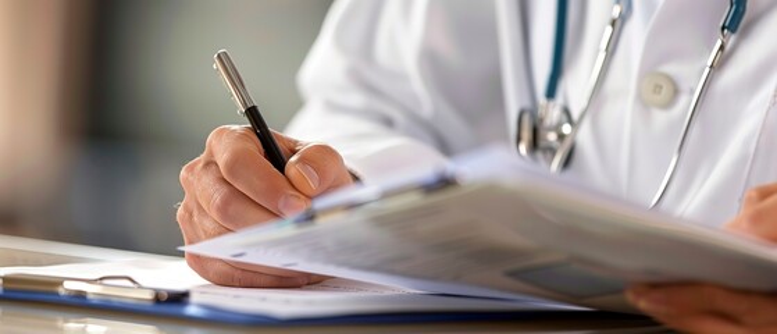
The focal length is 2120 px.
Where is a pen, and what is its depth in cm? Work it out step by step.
Pixel: (249, 109)
Edges: (217, 52), (282, 173)
Size in pixels = √((282 - 217)² + (173 - 52)²) = 137 px
Real size ≈ 8.0 cm
Distance = focal length × real size / size in pixels = 2120 × 8.0 / 137 = 123.8 cm
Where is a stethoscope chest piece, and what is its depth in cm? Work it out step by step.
Pixel: (544, 131)
Edges: (526, 156), (562, 105)
Size in pixels = √((562 - 526)² + (156 - 105)²) = 62 px
Real size ≈ 4.6 cm
Distance = focal length × real size / size in pixels = 2120 × 4.6 / 62 = 157.3 cm
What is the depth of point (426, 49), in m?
1.677
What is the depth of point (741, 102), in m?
1.399
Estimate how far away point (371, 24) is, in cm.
171.4
